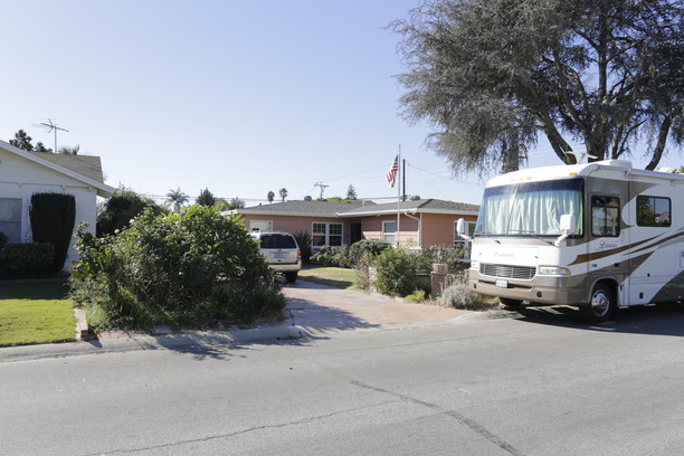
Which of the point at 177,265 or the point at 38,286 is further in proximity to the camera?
the point at 38,286

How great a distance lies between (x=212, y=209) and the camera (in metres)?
10.6

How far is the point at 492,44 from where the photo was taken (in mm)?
16299

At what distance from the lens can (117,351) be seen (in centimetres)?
748

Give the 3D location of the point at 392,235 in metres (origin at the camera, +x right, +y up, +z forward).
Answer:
(2.61, -0.38, 25.32)

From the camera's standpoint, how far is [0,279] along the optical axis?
1393 cm

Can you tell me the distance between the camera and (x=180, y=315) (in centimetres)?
897

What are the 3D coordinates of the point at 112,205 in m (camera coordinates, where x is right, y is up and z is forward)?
(-10.28, 1.02, 22.13)

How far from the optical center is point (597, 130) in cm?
1621

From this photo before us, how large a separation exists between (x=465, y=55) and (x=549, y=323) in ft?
33.2

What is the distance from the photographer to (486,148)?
61.0 ft

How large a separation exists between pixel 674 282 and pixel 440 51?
1027cm

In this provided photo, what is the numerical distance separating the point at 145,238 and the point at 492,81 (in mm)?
13239

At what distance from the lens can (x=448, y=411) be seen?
5.00 m

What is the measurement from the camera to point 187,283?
369 inches

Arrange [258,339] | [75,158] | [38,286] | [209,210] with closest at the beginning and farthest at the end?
1. [258,339]
2. [209,210]
3. [38,286]
4. [75,158]

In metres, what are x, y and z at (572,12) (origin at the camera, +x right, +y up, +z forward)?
(7.43, 6.93, 15.85)

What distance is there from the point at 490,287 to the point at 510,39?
9046 millimetres

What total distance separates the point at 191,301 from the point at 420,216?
15394 mm

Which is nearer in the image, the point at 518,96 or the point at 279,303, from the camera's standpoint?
the point at 279,303

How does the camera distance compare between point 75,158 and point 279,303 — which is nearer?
point 279,303

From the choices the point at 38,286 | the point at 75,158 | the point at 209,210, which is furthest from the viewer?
the point at 75,158

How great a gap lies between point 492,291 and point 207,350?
20.5 feet
